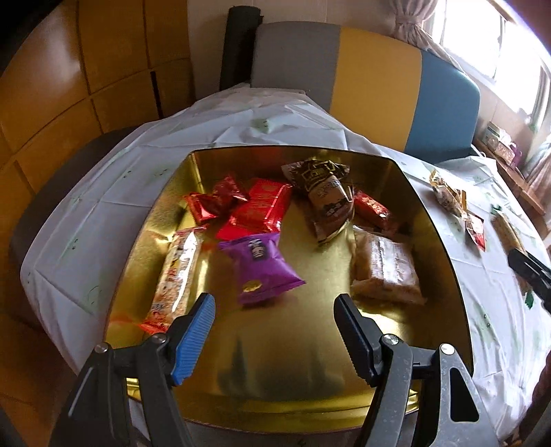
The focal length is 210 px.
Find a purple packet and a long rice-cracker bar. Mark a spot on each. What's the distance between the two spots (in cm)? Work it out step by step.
Purple packet: pixel (262, 265), depth ≈ 16.6 cm
Long rice-cracker bar: pixel (176, 275), depth ≈ 16.1 cm
Difference in the image plane ≈ 7.2 cm
Depth difference = 16.6 − 16.1 = 0.5 cm
Straight-line distance = √(difference in the image plane² + depth difference²) = √(7.2² + 0.5²) = 7.2 cm
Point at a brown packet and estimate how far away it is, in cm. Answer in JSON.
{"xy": [324, 196], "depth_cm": 21.9}
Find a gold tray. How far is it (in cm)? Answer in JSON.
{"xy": [310, 361], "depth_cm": 14.8}
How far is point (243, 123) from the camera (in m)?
0.40
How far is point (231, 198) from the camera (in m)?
0.23
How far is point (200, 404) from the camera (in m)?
0.12
